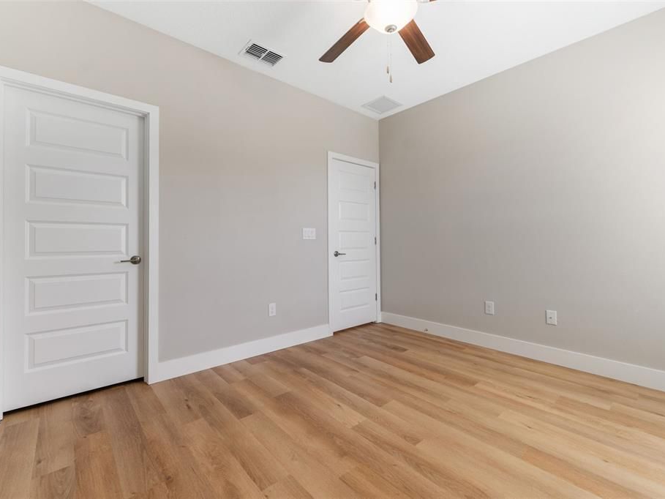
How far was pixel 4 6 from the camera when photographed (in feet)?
6.24

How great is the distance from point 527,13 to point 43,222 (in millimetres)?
3786

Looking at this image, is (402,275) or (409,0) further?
(402,275)

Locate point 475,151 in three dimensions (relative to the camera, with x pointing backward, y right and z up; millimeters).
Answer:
(-3291, 1561, 1063)

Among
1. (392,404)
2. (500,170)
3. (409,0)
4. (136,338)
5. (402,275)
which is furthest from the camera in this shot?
(402,275)

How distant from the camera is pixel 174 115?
253cm

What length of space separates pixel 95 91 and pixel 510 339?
4.12 m

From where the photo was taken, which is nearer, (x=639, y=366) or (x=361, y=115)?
(x=639, y=366)

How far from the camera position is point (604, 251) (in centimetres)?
250

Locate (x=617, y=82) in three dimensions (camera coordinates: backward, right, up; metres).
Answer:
(-2.43, 2.30, 1.35)

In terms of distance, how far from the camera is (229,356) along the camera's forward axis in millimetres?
2801

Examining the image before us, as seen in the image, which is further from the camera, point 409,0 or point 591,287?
point 591,287

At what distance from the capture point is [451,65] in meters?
2.94

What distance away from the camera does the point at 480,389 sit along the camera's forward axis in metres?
2.25

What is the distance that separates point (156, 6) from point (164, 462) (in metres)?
2.95

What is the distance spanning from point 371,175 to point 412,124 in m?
0.82

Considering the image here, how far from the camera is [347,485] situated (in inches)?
53.5

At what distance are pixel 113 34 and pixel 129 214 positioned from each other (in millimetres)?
1330

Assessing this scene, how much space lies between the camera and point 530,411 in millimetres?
1945

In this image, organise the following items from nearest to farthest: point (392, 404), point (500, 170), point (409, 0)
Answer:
point (409, 0) < point (392, 404) < point (500, 170)

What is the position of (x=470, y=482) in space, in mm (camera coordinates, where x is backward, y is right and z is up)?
(-1369, 623, -1054)

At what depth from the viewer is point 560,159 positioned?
107 inches

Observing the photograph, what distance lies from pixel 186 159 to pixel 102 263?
1040 mm
